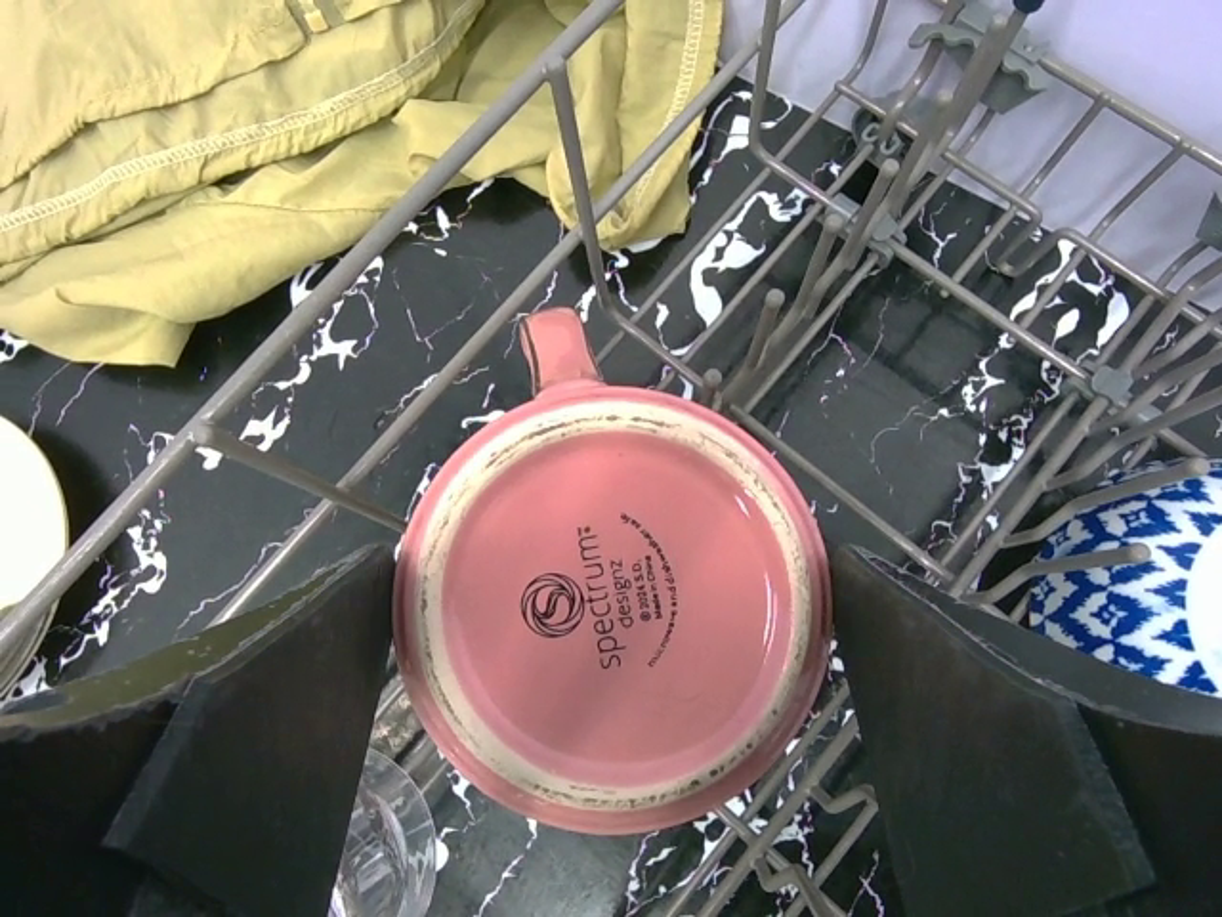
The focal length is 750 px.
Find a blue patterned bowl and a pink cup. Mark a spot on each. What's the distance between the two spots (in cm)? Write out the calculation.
Blue patterned bowl: pixel (1148, 619), depth ≈ 20.5 cm
Pink cup: pixel (613, 597), depth ≈ 14.1 cm
Gap across the image ≈ 14.9 cm
Depth gap = 20.5 - 14.1 = 6.4 cm
Distance = √(gap across the image² + depth gap²) = √(14.9² + 6.4²) = 16.2 cm
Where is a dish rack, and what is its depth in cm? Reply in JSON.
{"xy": [1110, 405], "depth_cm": 25.5}
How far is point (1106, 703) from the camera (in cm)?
7.2
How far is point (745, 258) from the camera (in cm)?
32.8
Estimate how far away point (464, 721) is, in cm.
13.6
